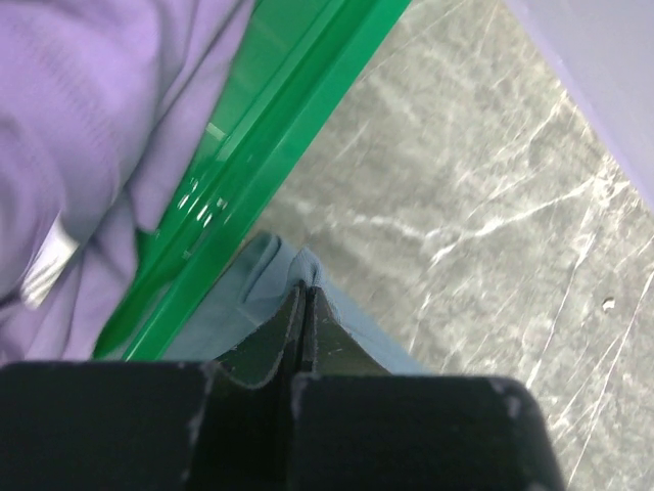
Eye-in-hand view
[request] the spot at pixel (514, 268) or the spot at pixel (299, 213) nearer to camera
[reply] The spot at pixel (299, 213).
[request] Depth to the spot at pixel (113, 354), please.
[reply] Approximately 180 mm.
[request] depth from camera for the spot at pixel (614, 226)
[reply] Approximately 329 mm.
[request] Could you work out the distance between the spot at pixel (614, 226) and the spot at pixel (299, 213)?
[reply] Approximately 278 mm.
[request] So how far away from us is the spot at pixel (384, 163) in this picture?
[reply] Approximately 234 mm.
[request] Who's closer to the camera, the spot at pixel (478, 235) or the spot at pixel (241, 363)?
[reply] The spot at pixel (241, 363).
[request] If you stretched a string from the spot at pixel (384, 163) straight to the spot at pixel (514, 268), how long would it be?
[reply] Approximately 133 mm.
